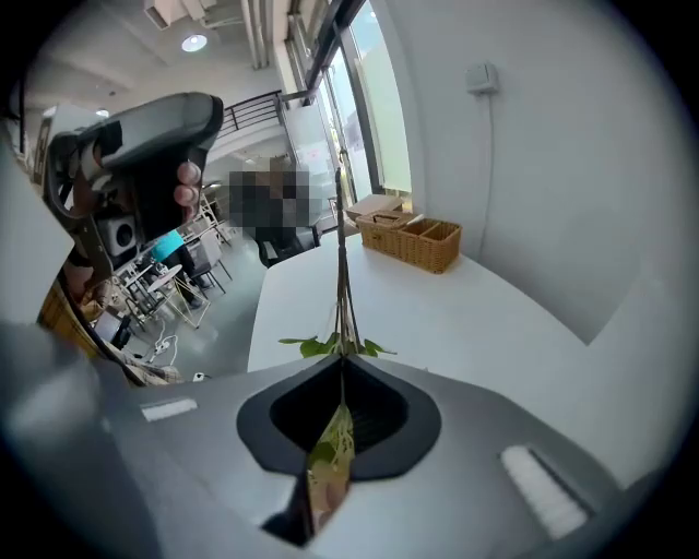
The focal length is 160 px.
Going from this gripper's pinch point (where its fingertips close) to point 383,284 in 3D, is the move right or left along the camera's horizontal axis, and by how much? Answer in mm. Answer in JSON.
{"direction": "right", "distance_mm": 97}

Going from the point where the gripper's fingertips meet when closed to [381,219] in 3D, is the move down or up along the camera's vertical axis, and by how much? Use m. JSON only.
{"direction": "up", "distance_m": 0.223}

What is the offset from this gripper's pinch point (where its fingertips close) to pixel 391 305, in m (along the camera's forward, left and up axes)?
(0.243, -0.102, -0.013)

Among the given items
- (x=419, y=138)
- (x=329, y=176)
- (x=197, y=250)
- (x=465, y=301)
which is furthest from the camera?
(x=329, y=176)

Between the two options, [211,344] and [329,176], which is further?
[329,176]

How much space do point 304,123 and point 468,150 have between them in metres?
3.055

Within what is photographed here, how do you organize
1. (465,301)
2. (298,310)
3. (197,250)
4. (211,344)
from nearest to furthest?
1. (465,301)
2. (298,310)
3. (211,344)
4. (197,250)

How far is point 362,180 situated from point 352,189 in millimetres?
479

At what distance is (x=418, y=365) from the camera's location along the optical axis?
0.236 m

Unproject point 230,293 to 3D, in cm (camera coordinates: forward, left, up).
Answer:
(195.1, 156.0, -25.0)

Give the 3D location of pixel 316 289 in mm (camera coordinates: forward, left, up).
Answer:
(449, 87, -42)

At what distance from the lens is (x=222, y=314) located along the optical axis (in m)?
1.639

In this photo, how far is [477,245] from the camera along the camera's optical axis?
1.672 feet

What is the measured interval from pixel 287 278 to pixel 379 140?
154.4 centimetres

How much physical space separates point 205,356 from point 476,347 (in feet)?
6.443

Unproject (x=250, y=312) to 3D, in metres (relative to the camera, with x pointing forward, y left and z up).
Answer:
(1.596, 1.030, -0.408)

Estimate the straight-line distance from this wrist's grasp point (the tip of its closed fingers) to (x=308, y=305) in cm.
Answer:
31.7

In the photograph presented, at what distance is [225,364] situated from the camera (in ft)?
3.715

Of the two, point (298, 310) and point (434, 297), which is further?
point (298, 310)

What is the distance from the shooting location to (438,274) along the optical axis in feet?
1.260

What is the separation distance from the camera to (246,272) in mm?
2329

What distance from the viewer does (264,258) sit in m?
1.415

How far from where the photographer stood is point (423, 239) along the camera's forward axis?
0.375 metres

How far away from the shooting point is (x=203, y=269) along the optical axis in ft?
5.658

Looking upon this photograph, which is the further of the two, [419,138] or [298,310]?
[419,138]

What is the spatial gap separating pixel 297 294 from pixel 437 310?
353mm

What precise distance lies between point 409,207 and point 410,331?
0.694m
